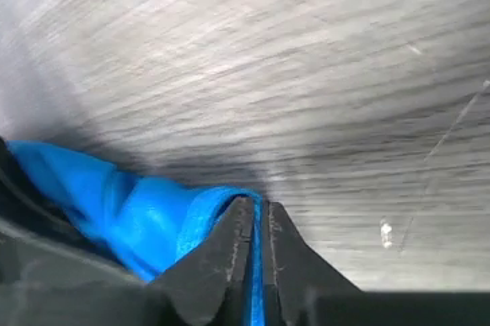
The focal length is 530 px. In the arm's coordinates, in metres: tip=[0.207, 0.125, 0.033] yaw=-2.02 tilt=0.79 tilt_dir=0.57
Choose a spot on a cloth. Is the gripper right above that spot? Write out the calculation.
Cloth: at (150, 218)
Spot straight below the gripper: (295, 187)
Error right in the picture: about -0.040 m
Error up in the picture: about -0.017 m
Picture right, in the arm's axes = (cos(yaw), sin(yaw)) = (cos(-2.02), sin(-2.02)) = (-0.434, -0.901)
Picture up, in the arm's axes = (-sin(yaw), cos(yaw)) = (0.901, -0.434)
Move = error right * picture right + error up * picture up = -0.040 * (-0.434, -0.901) + (-0.017) * (0.901, -0.434) = (0.002, 0.043) m
New position = tip + move = (0.207, 0.125) + (0.002, 0.043) = (0.209, 0.168) m
Length of the move = sqrt(0.002^2 + 0.043^2) = 0.043 m
Lined up (within 0.02 m)? 0.043 >= 0.02, so no
